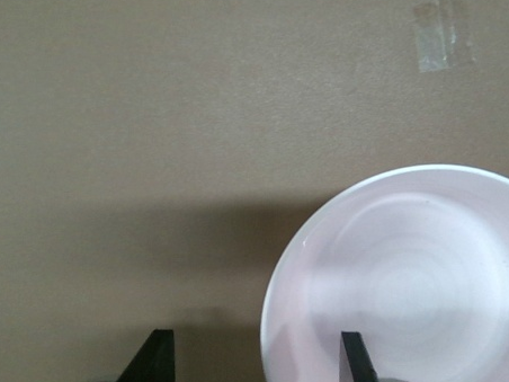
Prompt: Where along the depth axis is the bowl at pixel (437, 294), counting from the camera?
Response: 19.1 centimetres.

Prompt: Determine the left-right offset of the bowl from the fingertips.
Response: Right 7.8 centimetres.

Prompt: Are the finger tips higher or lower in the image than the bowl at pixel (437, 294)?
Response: Lower.

